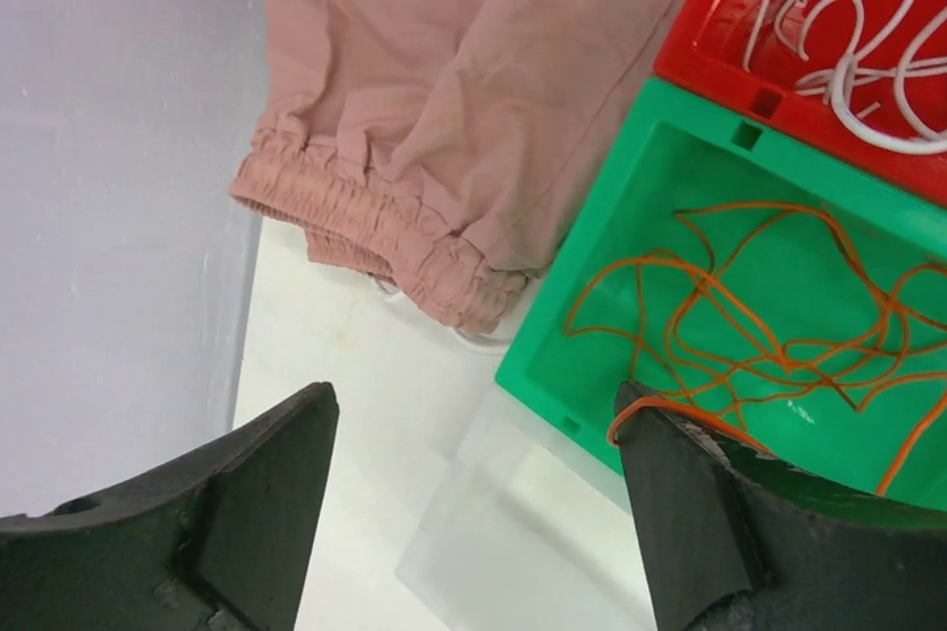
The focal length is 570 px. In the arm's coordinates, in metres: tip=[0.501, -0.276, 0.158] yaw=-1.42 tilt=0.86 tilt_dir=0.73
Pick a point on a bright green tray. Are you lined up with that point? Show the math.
Bright green tray: at (696, 158)
Going straight down, the gripper lands at: (636, 308)
Error right in the image ≈ 0.025 m
Error up in the image ≈ 0.065 m
Image right, in the arm's axes = (cos(yaw), sin(yaw)) = (cos(-1.42), sin(-1.42)) = (0.150, -0.989)
Image up, in the arm's axes = (-sin(yaw), cos(yaw)) = (0.989, 0.150)
Move = error right × image right + error up × image up = 0.025 × (0.150, -0.989) + 0.065 × (0.989, 0.150) = (0.068, -0.015) m
New position = tip + move = (0.501, -0.276) + (0.068, -0.015) = (0.569, -0.291) m
Distance to move = √(0.068² + (-0.015)²) = 0.070 m
Lined up (within 0.02 m)? 0.070 ≥ 0.02, so no
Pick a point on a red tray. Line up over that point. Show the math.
Red tray: at (700, 58)
Going straight down, the gripper lands at: (636, 308)
Error right in the image ≈ 0.039 m
Error up in the image ≈ 0.088 m
Image right, in the arm's axes = (cos(yaw), sin(yaw)) = (cos(-1.42), sin(-1.42)) = (0.150, -0.989)
Image up, in the arm's axes = (-sin(yaw), cos(yaw)) = (0.989, 0.150)
Move = error right × image right + error up × image up = 0.039 × (0.150, -0.989) + 0.088 × (0.989, 0.150) = (0.093, -0.025) m
New position = tip + move = (0.501, -0.276) + (0.093, -0.025) = (0.594, -0.301) m
Distance to move = √(0.093² + (-0.025)²) = 0.096 m
Lined up before the move (within 0.02 m)? 0.096 ≥ 0.02, so no
